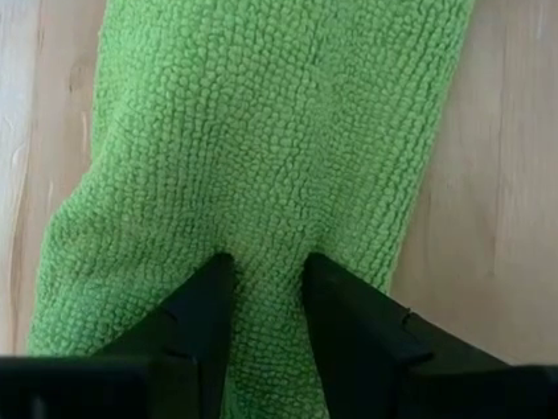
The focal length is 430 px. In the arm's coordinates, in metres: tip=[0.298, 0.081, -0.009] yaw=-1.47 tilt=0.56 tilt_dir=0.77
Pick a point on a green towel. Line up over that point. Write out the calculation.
Green towel: pixel (267, 247)
Spot straight below the gripper: (273, 278)
Error right in the picture ≈ 0.002 m
Error up in the picture ≈ 0.009 m
Picture right, in the arm's axes = (cos(yaw), sin(yaw)) = (cos(-1.47), sin(-1.47)) = (0.101, -0.995)
Picture up, in the arm's axes = (-sin(yaw), cos(yaw)) = (0.995, 0.101)
Move = error right × picture right + error up × picture up = 0.002 × (0.101, -0.995) + 0.009 × (0.995, 0.101) = (0.009, -0.001) m
Target = tip + move = (0.298, 0.081) + (0.009, -0.001) = (0.307, 0.080) m
Length of the move = √(0.009² + (-0.001)²) = 0.009 m
Lined up to begin with (within 0.02 m)? 0.009 < 0.02, so yes
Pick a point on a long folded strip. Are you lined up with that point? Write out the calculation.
Long folded strip: pixel (269, 94)
Spot straight below the gripper: (273, 278)
Error right in the picture ≈ 0.003 m
Error up in the picture ≈ 0.044 m
Picture right, in the arm's axes = (cos(yaw), sin(yaw)) = (cos(-1.47), sin(-1.47)) = (0.101, -0.995)
Picture up, in the arm's axes = (-sin(yaw), cos(yaw)) = (0.995, 0.101)
Move = error right × picture right + error up × picture up = 0.003 × (0.101, -0.995) + 0.044 × (0.995, 0.101) = (0.044, 0.001) m
Target = tip + move = (0.298, 0.081) + (0.044, 0.001) = (0.342, 0.082) m
Length of the move = √(0.044² + 0.001²) = 0.044 m
Lined up (within 0.02 m)? 0.044 ≥ 0.02, so no
